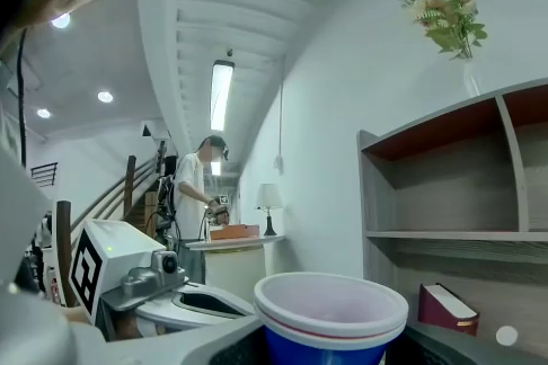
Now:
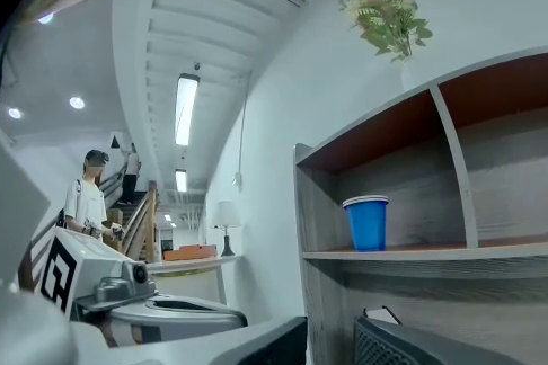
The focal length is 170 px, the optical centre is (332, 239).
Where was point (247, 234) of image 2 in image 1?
[289, 216]
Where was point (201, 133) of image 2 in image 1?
[236, 118]
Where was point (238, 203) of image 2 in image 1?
[279, 185]
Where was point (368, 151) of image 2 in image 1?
[429, 141]
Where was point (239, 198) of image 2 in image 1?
[280, 181]
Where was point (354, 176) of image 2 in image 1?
[411, 163]
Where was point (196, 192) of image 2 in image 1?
[230, 175]
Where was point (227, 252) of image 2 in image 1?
[269, 232]
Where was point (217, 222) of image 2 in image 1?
[259, 203]
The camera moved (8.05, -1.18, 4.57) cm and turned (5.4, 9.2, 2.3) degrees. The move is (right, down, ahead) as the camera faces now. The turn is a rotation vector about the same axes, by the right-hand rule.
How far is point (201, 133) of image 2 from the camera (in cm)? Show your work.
Same point in image 1: (236, 118)
Lens distortion: too large to triangulate
Depth ≈ 191.4 cm
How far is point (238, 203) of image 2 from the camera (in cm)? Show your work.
Same point in image 1: (279, 185)
Lens distortion: too large to triangulate
Depth ≈ 121.6 cm
